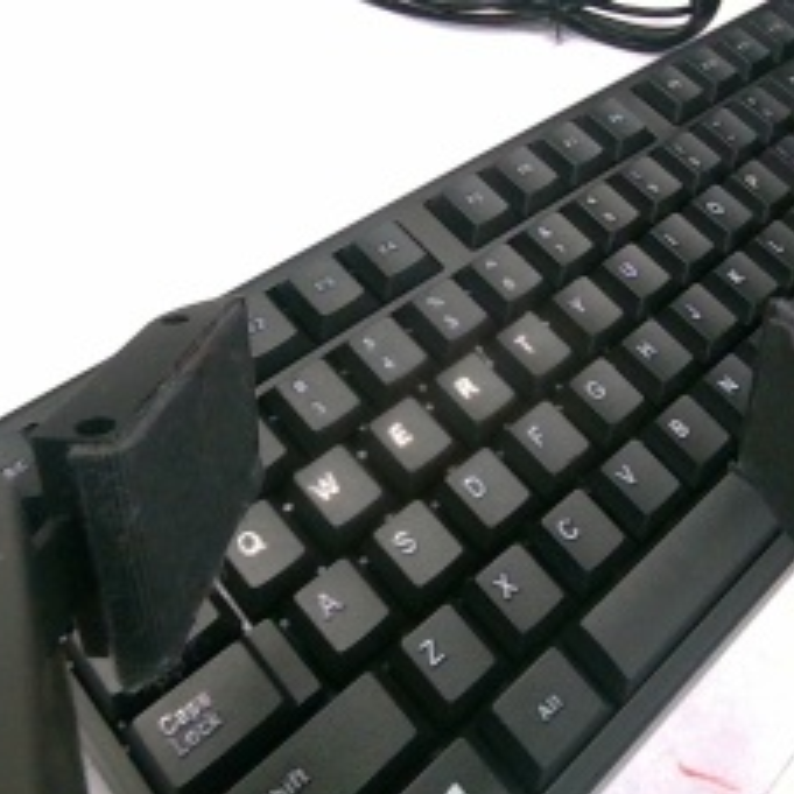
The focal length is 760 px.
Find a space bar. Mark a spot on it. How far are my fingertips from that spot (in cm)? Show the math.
Where the fingertips would meet: pixel (485, 387), depth ≈ 10.8 cm
Space bar: pixel (638, 620), depth ≈ 14.9 cm
Forward = object depth - fingertip depth = 14.9 - 10.8 = 4.1 cm
Right of the fingertips ≈ 3.2 cm
Down from the fingertips ≈ 4.4 cm
Total distance = sqrt(forward^2 + right^2 + down^2) = sqrt(4.1^2 + 3.2^2 + 4.4^2) = 6.8 cm
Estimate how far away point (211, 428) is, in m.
0.095
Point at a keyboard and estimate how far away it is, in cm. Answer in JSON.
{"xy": [508, 550], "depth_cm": 15.0}
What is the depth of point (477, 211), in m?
0.191
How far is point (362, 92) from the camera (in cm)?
24.1
